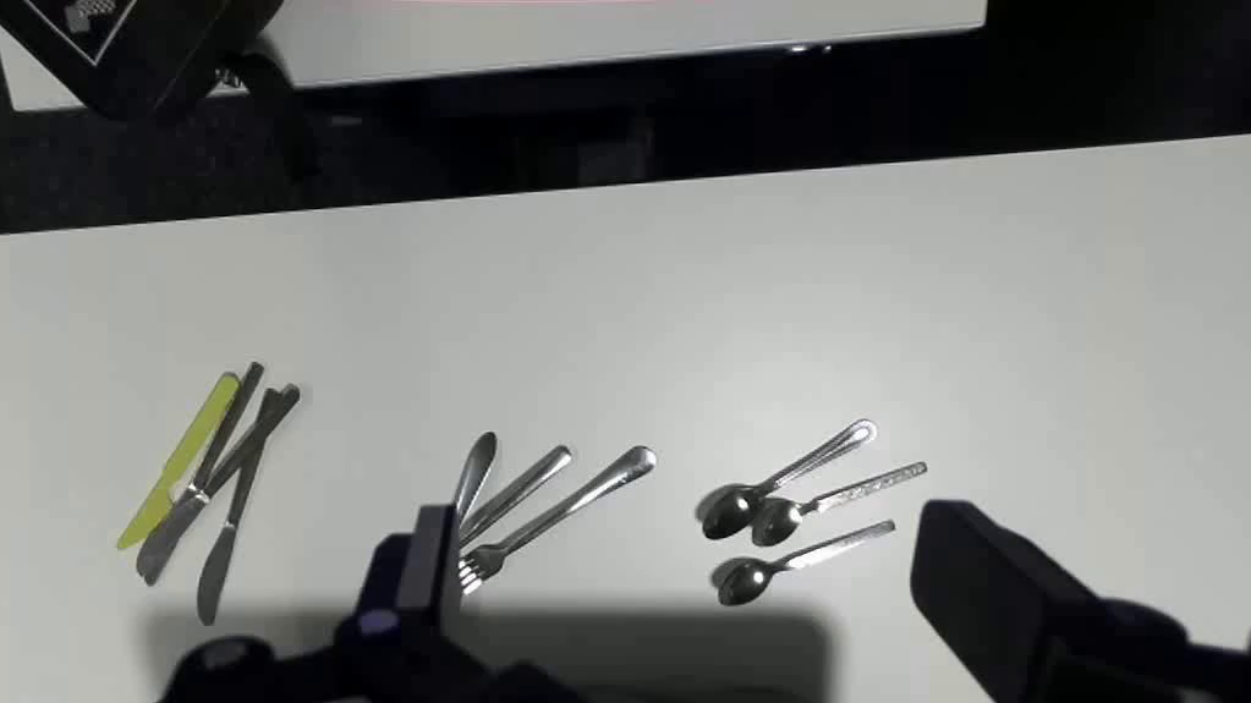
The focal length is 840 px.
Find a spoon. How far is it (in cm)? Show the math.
Location: (730, 511)
Endpoints: (703, 528), (862, 419)
Size in pixels = √((862 - 703)² + (528 - 419)²) = 193 px
Physical size ≈ 13.2 cm
Depth = focal length · physical size / size in pixels = 840 · 13.2 / 193 = 57.5 cm
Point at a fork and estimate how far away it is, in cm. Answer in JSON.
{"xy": [481, 564], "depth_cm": 63.6}
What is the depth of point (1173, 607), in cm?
59.9
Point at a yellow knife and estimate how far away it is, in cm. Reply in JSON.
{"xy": [154, 509], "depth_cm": 65.0}
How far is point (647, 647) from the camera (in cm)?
64.7
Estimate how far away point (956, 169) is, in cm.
52.1
